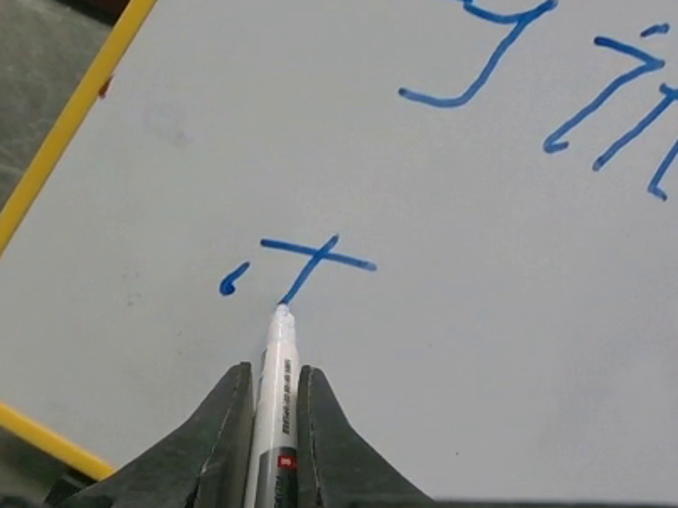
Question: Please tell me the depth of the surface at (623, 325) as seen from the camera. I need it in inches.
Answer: approximately 8.6 inches

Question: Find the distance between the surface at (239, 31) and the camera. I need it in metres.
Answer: approximately 0.198 metres

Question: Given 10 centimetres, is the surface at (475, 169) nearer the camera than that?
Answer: nope

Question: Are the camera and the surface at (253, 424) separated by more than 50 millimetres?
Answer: yep

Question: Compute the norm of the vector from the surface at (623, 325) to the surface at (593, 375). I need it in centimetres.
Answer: approximately 1.9 centimetres

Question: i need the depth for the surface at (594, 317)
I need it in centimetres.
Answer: approximately 21.7 centimetres

